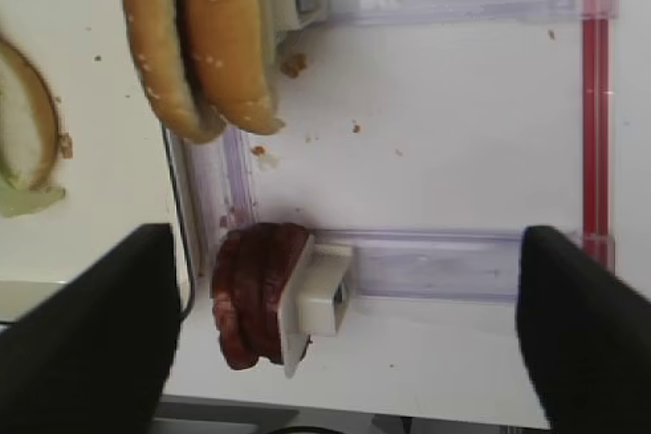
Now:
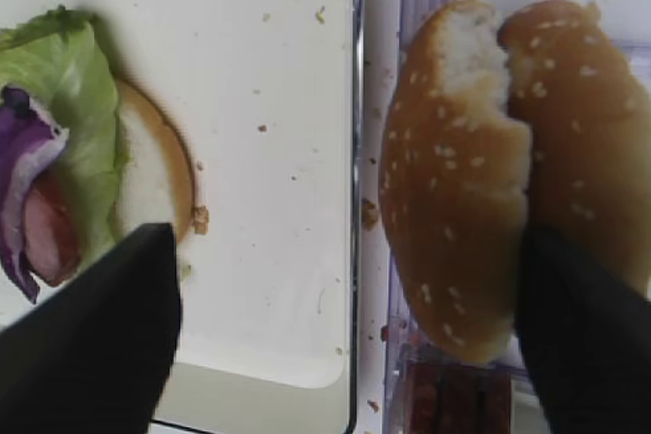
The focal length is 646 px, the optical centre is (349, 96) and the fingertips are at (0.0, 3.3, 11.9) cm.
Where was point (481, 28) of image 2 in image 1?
out of view
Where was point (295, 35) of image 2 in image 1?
out of view
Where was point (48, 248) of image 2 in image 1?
out of view
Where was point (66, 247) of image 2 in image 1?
out of view
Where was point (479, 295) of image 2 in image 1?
[155, 53]
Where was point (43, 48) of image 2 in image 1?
out of view
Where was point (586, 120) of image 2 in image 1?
out of view
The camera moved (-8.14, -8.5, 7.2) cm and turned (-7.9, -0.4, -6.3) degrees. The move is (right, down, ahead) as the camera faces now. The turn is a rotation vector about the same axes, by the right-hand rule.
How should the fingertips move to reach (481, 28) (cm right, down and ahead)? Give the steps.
Same point in image 1: out of view, so can't triangulate
Estimated depth ≈ 15.1 cm
Right of the camera = (x - centre x) × depth / focal length = (481 - 349) × 15.1 / 646 = 3.1 cm
Down from the camera = (y - centre y) × depth / focal length = (28 - 96) × 15.1 / 646 = -1.6 cm
Offset = (right, down, depth) - fingertips = (3.1, -1.6, 15.1) - (0.0, 3.3, 11.9) = (3.1, -4.9, 3.2) cm
If I closed now, would that point be between the fingertips? no
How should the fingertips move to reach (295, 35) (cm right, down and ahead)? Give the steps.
Same point in image 1: out of view, so can't triangulate
Estimated depth ≈ 21.5 cm
Right of the camera = (x - centre x) × depth / focal length = (295 - 349) × 21.5 / 646 = -1.8 cm
Down from the camera = (y - centre y) × depth / focal length = (35 - 96) × 21.5 / 646 = -2.0 cm
Offset = (right, down, depth) - fingertips = (-1.8, -2.0, 21.5) - (0.0, 3.3, 11.9) = (-1.8, -5.3, 9.6) cm
If I closed now, would that point be between the fingertips? no
